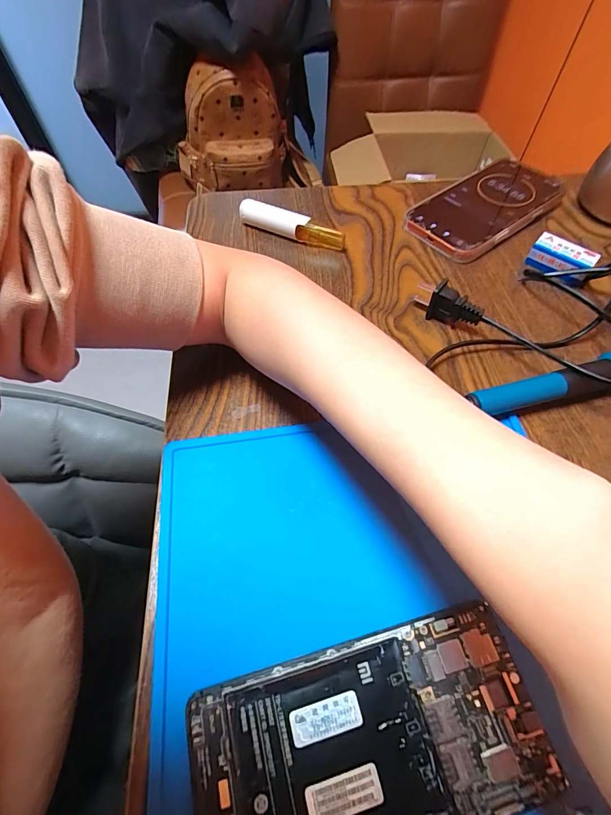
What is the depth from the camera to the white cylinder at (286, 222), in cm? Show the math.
Edge pixels: (239, 210), (345, 242)
Actual size parallel to the image plane ~ 10.3 cm
Size in the image = sqrt((345 - 239)**2 + (242 - 210)**2) = 111 px
Focal length ~ 380 px
Depth = focal length * actual size / size in the image = 380 * 10.3 / 111 = 35.3 cm
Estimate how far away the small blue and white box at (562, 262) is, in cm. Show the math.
Edge pixels: (535, 241), (595, 267)
Actual size parallel to the image plane ~ 5.5 cm
Size in the image = sqrt((595 - 535)**2 + (267 - 241)**2) = 65 px
Depth = focal length * actual size / size in the image = 380 * 5.5 / 65 = 32.2 cm
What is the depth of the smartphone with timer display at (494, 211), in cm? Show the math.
Edge pixels: (427, 244), (538, 172)
Actual size parallel to the image plane ~ 12.8 cm
Size in the image = sqrt((538 - 427)**2 + (244 - 172)**2) = 132 px
Depth = focal length * actual size / size in the image = 380 * 12.8 / 132 = 36.8 cm
